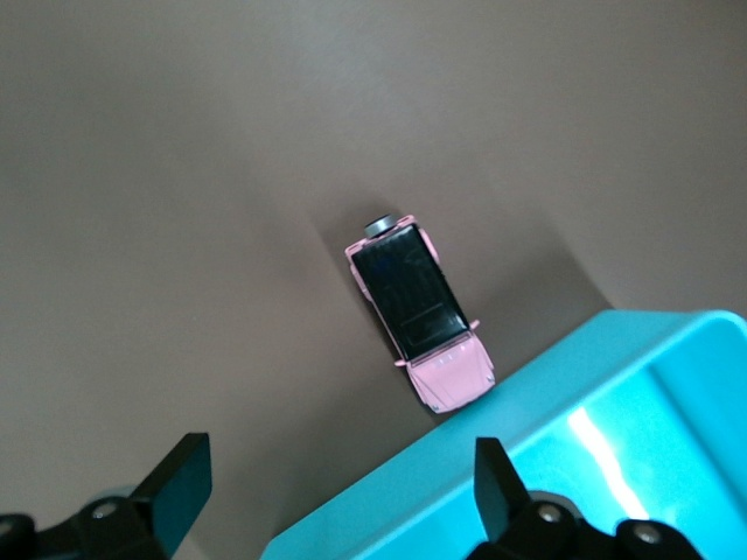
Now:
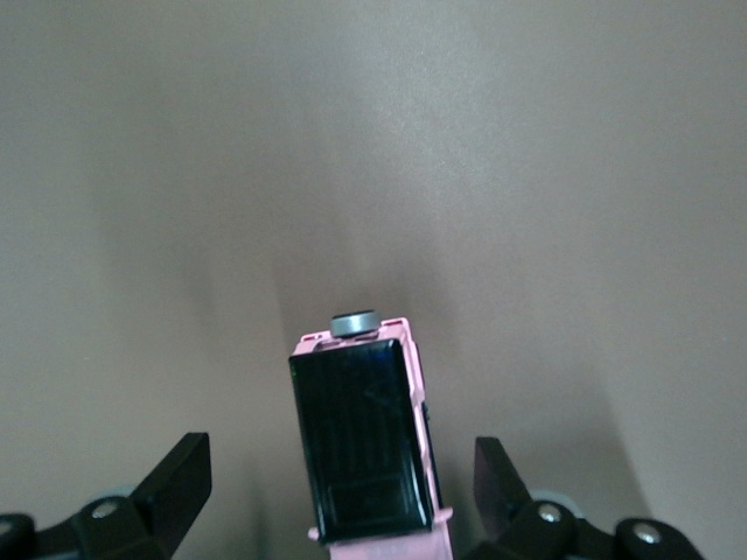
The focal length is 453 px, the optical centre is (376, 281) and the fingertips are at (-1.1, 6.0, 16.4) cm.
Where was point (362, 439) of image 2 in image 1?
[414, 286]
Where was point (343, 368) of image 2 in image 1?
[386, 251]
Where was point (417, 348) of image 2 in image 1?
[423, 233]
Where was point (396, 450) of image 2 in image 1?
[435, 289]
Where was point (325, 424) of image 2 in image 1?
[387, 288]
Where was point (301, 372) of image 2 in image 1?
[361, 263]
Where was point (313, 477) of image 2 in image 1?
[387, 328]
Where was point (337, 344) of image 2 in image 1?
[376, 240]
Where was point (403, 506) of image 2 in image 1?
[449, 321]
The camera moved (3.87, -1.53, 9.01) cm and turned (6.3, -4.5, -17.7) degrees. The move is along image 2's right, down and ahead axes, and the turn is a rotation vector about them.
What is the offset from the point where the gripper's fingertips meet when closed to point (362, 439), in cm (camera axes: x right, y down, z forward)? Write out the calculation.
Same point in image 1: (414, 286)
Lens distortion: small
Without the rotation = (414, 286) rotated by (-6.3, 4.5, 17.7) degrees = (439, 353)
Disparity in y = 353 - 439 = -86 px
Pixels from centre = 353 - 281 = 72 px
Depth = (focal length * move down - pixels from centre * move ahead) / disparity = (453 * (-1.53) - 72 * 9.01) / (-86) = (-693.09 - 648.72) / (-86) = -1341.81 / (-86) = 15.6 cm
Right of the camera = (x - centre x) * depth / focal length = (362 - 376) * 15.6 / 453 = -0.5 cm
Down from the camera = (y - centre y) * depth / focal length = (439 - 281) * 15.6 / 453 = 5.4 cm
From the fingertips = (right, down, depth) - fingertips = (-0.5, 5.4, 15.6) - (-1.1, 6.0, 16.4) = (0.6, -0.6, -0.8) cm
If I closed now, would that point be between the fingertips? yes
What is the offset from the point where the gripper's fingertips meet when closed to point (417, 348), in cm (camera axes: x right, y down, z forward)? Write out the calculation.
Same point in image 1: (423, 233)
Lens distortion: small
Without the rotation = (423, 233) rotated by (-6.3, 4.5, 17.7) degrees = (463, 304)
Disparity in x = 463 - 417 = 46 px
Pixels from centre = 463 - 376 = 87 px
Depth = (focal length * move right - pixels from centre * move ahead) / disparity = (453 * 3.87 - 87 * 9.01) / 46 = (1753.11 - 783.87) / 46 = 969.24 / 46 = 21.1 cm
Right of the camera = (x - centre x) * depth / focal length = (417 - 376) * 21.1 / 453 = 1.9 cm
Down from the camera = (y - centre y) * depth / focal length = (348 - 281) * 21.1 / 453 = 3.1 cm
From the fingertips = (right, down, depth) - fingertips = (1.9, 3.1, 21.1) - (-1.1, 6.0, 16.4) = (3.0, -2.9, 4.7) cm
If I closed now, would that point be between the fingertips? no
